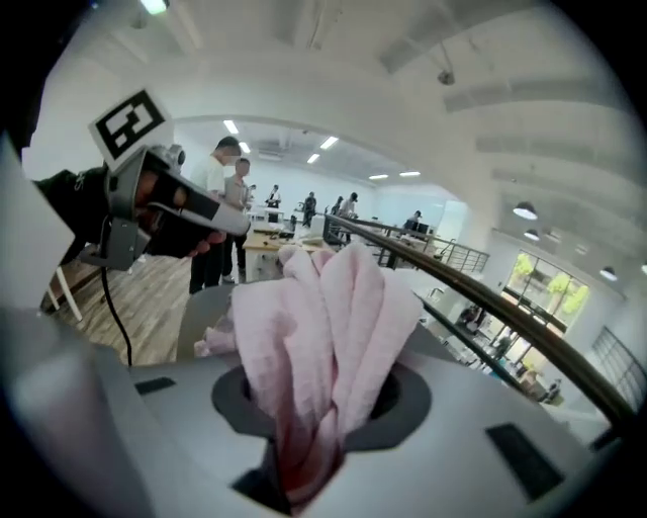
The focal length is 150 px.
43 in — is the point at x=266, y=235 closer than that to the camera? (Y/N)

N

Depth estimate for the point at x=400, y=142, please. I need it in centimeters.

The point at x=400, y=142 sits about 191.3 cm away.

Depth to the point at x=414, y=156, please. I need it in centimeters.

Around 208.1 cm.

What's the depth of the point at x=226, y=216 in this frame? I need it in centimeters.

It's about 13.3 cm away.

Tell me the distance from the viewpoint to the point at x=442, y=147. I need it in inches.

Roughly 83.5 in from the viewpoint.

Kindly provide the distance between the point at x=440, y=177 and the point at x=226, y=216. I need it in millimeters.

That's roughly 3707 mm.

